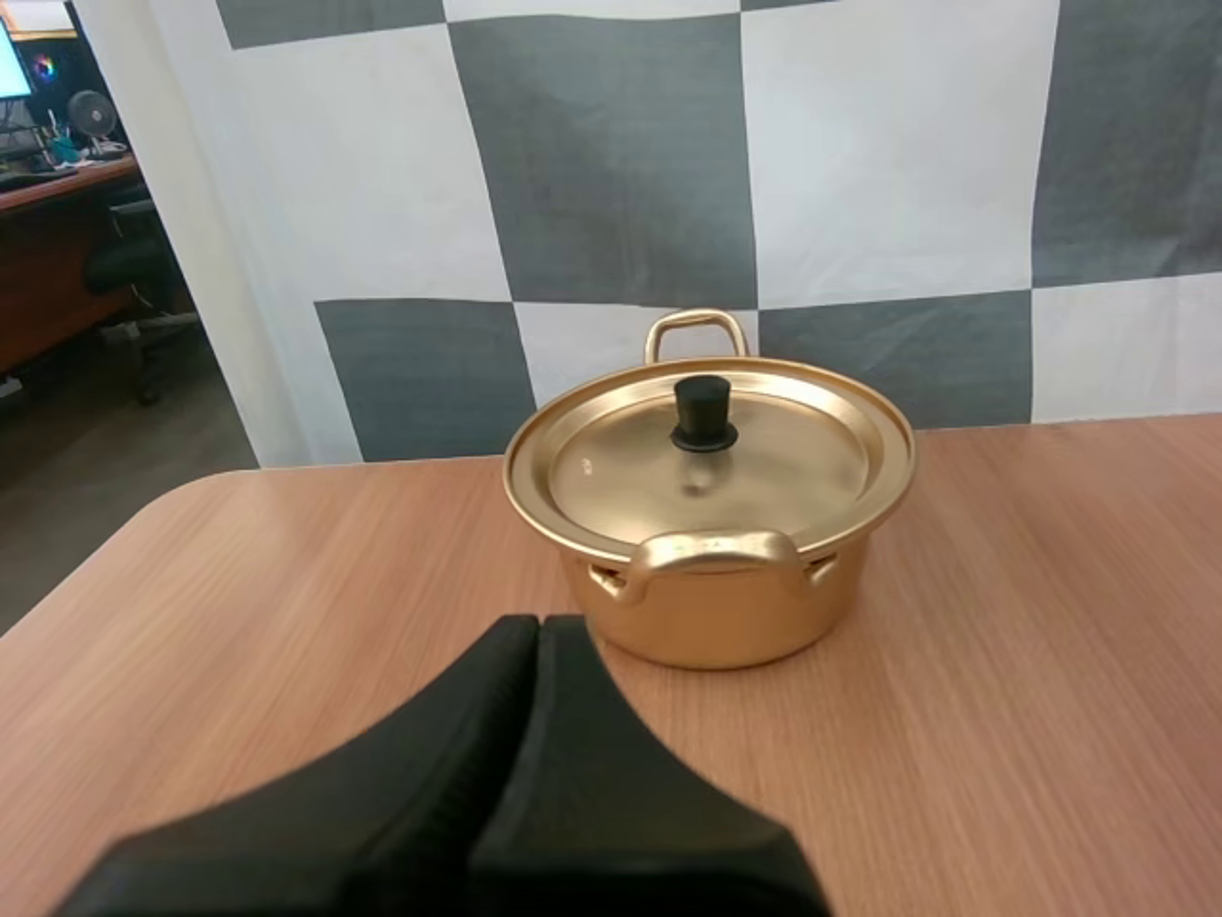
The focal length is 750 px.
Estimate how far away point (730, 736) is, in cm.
26.8
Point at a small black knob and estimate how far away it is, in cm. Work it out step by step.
Pixel: (701, 396)
Edge pixels: (704, 375), (704, 451)
Span in the image = 451 − 375 = 76 px
True span ≈ 3.1 cm
Depth = focal length × true span / span in the image = 750 × 3.1 / 76 = 30.6 cm
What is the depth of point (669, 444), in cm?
31.6
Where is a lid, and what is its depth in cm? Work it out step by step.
Pixel: (739, 440)
Edge pixels: (513, 442), (909, 426)
Span in the image = √((909 − 513)² + (442 − 426)²) = 396 px
True span ≈ 16.8 cm
Depth = focal length × true span / span in the image = 750 × 16.8 / 396 = 31.8 cm
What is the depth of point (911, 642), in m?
0.298
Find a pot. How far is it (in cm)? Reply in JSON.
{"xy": [711, 495], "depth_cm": 28.0}
